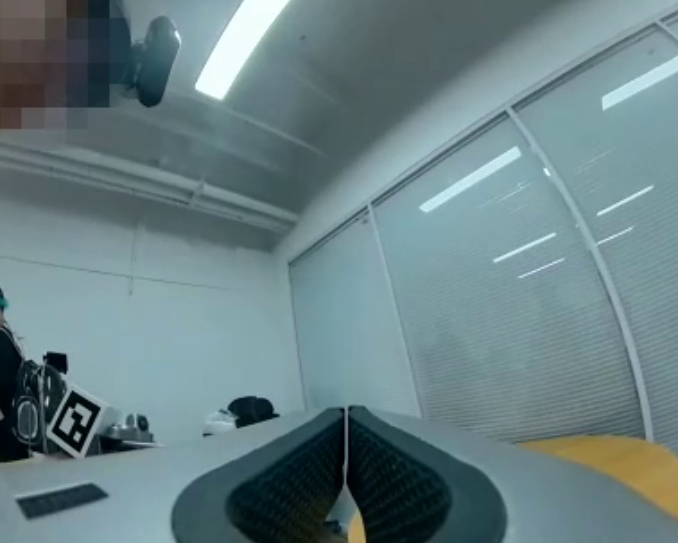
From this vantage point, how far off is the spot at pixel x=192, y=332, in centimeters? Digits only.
204.3

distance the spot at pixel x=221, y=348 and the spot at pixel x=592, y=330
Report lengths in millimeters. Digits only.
2440

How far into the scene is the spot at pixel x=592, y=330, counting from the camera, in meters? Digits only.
0.873

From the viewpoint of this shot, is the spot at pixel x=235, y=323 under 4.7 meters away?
Yes

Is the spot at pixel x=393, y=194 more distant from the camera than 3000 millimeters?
No

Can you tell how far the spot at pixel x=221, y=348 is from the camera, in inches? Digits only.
83.8

